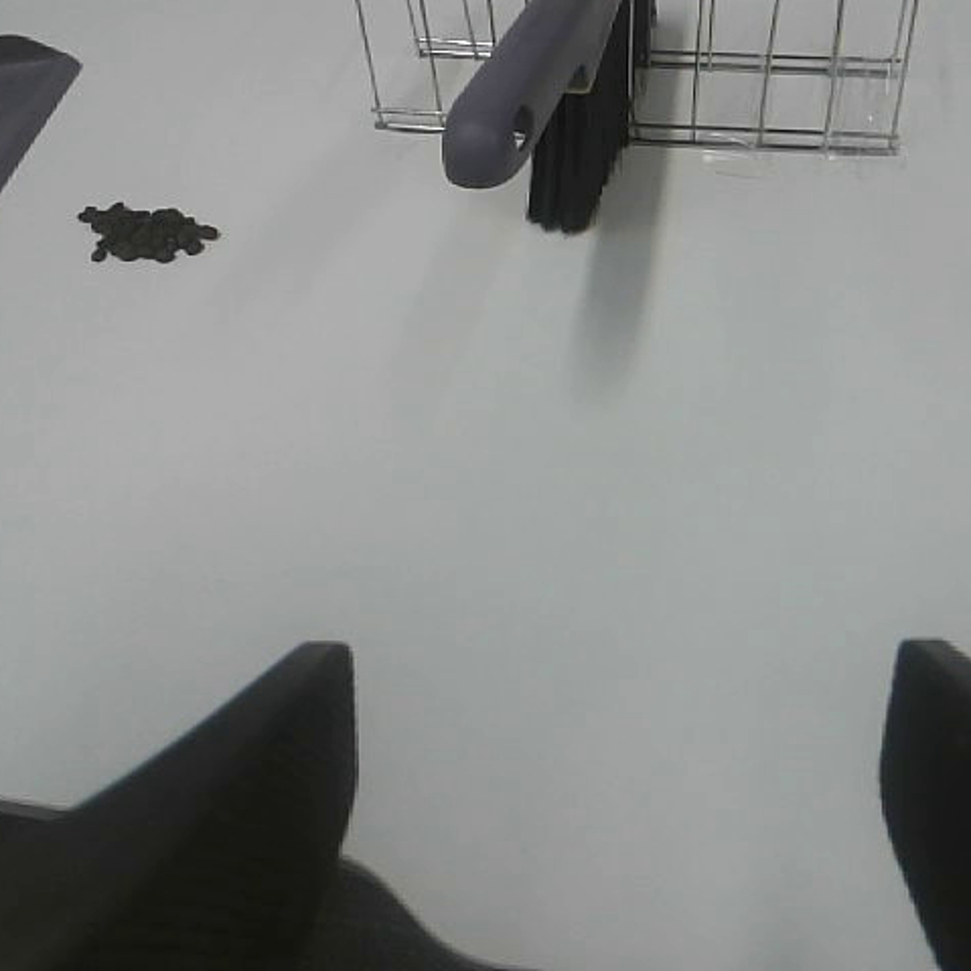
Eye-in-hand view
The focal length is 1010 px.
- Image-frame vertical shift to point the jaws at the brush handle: up
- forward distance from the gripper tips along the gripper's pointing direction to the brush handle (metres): 0.328
